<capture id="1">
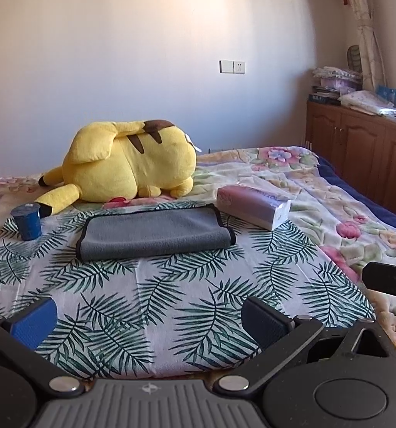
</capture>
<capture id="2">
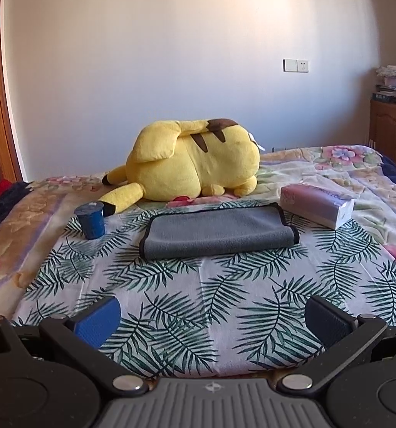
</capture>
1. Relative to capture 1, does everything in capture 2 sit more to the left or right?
right
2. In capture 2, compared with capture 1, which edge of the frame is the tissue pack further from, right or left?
left
